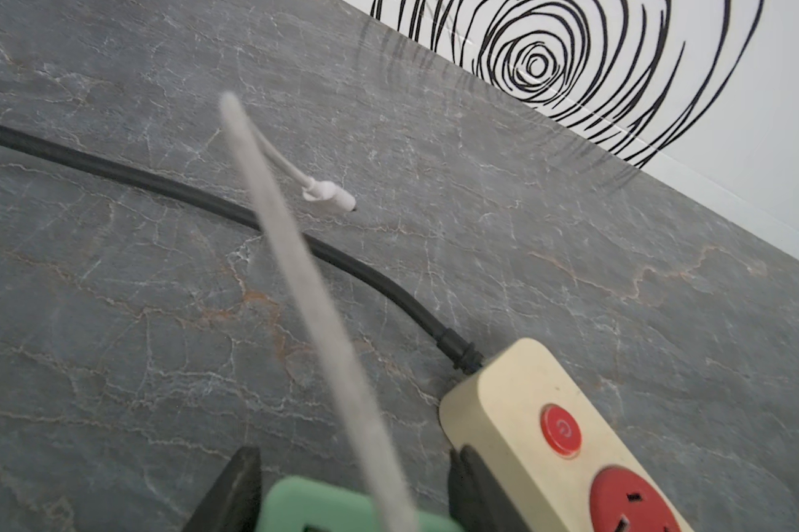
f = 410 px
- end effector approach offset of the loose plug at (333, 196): 13.7 centimetres.
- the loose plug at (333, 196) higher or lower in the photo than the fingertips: Higher.
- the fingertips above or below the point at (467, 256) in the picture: Below.
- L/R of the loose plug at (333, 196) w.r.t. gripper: Left.
